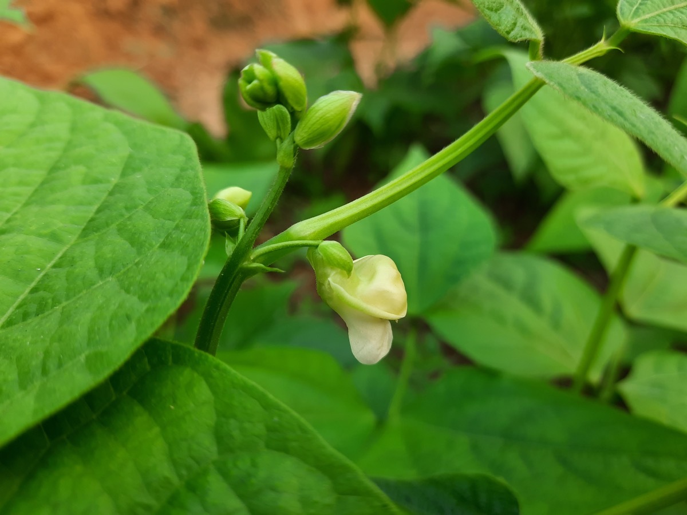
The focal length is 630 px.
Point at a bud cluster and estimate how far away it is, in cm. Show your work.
Position in the image: (291, 100)
Endpoints: (241, 72), (337, 134)
Size in the image = √((337 − 241)² + (134 − 72)²) = 114 px
Actual size ≈ 1.8 cm
Depth = focal length × actual size ÷ size in the image = 630 × 1.8 ÷ 114 = 9.9 cm
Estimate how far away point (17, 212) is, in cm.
11.0
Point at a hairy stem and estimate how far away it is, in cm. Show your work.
Position in the image: (234, 272)
Endpoints: (198, 349), (284, 167)
Size in the image = √((284 − 198)² + (349 − 167)²) = 201 px
Actual size ≈ 3.1 cm
Depth = focal length × actual size ÷ size in the image = 630 × 3.1 ÷ 201 = 9.7 cm
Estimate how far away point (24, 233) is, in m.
0.11
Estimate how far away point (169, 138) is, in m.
0.11
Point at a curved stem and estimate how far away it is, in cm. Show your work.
Position in the image: (426, 167)
Endpoints: (261, 260), (624, 35)
Size in the image = √((624 − 261)² + (260 − 35)²) = 427 px
Actual size ≈ 6.9 cm
Depth = focal length × actual size ÷ size in the image = 630 × 6.9 ÷ 427 = 10.2 cm
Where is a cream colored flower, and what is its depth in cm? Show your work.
Position in the image: (364, 301)
Endpoints: (313, 249), (387, 352)
Size in the image = √((387 − 313)² + (352 − 249)²) = 127 px
Actual size ≈ 2.0 cm
Depth = focal length × actual size ÷ size in the image = 630 × 2.0 ÷ 127 = 9.9 cm
